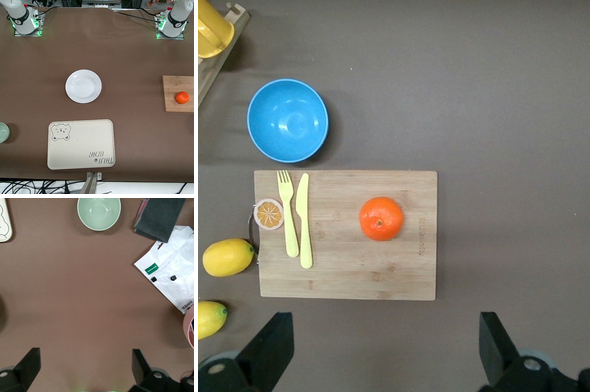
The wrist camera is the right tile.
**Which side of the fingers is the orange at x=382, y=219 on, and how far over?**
Left by 3.1 cm

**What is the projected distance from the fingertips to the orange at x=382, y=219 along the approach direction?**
35.4 cm

